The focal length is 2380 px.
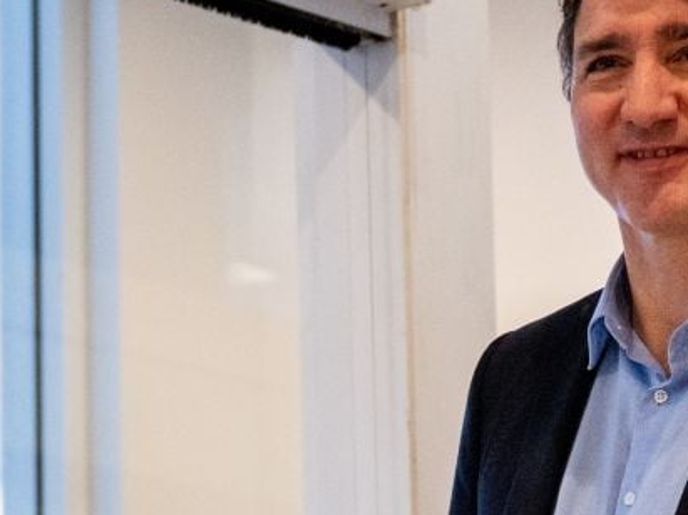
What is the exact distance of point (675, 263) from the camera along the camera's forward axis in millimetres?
1897

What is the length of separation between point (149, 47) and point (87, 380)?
0.46m

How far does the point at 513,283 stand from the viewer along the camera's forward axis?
177 inches

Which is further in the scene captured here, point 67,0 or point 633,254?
point 67,0

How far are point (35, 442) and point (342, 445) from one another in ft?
1.46

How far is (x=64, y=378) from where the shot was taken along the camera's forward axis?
120 inches

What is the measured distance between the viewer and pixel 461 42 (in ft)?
9.59

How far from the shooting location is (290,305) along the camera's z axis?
293cm

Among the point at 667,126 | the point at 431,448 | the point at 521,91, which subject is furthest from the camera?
the point at 521,91

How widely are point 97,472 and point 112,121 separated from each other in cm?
45

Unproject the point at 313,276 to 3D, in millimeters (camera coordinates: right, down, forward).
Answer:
(-37, 23, 2906)

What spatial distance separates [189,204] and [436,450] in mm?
466

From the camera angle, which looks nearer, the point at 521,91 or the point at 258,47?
the point at 258,47

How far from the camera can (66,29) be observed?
2.88 meters

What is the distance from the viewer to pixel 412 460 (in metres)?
2.80

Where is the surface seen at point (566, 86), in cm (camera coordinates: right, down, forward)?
(19, -15, 207)

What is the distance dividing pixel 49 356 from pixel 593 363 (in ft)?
4.13

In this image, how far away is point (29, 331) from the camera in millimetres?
3117

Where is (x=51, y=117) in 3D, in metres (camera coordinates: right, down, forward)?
(-0.38, -0.18, 3.10)

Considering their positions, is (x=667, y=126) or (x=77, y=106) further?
(x=77, y=106)

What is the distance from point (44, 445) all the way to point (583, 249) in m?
1.69

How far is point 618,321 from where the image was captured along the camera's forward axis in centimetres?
194

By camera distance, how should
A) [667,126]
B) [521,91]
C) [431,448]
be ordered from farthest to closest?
[521,91] → [431,448] → [667,126]
